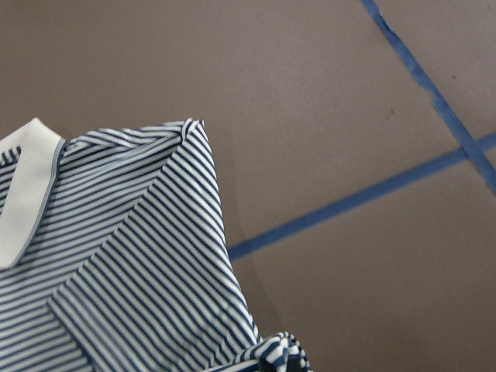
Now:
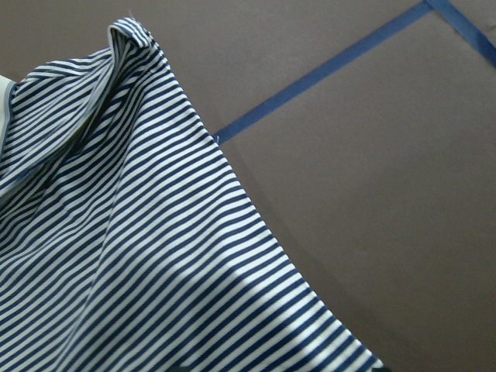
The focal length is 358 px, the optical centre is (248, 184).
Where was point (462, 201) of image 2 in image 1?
out of view
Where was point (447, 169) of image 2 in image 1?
out of view
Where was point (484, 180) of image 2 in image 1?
out of view
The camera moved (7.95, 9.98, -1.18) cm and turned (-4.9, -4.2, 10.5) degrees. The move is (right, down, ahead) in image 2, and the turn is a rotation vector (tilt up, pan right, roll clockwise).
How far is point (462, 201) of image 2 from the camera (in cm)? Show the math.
Same point in image 1: out of view, so can't triangulate
Depth: about 19.8 cm
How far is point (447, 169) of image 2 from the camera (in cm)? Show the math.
Same point in image 1: out of view, so can't triangulate
Depth: about 20.4 cm
